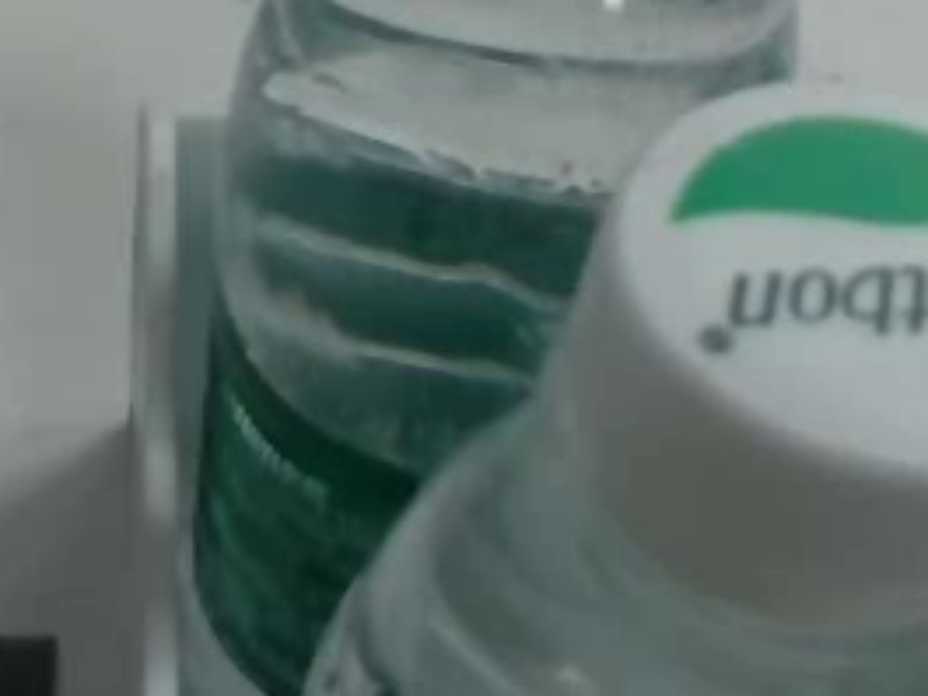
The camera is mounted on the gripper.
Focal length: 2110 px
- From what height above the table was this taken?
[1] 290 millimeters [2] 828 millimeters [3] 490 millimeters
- [1] 290 millimeters
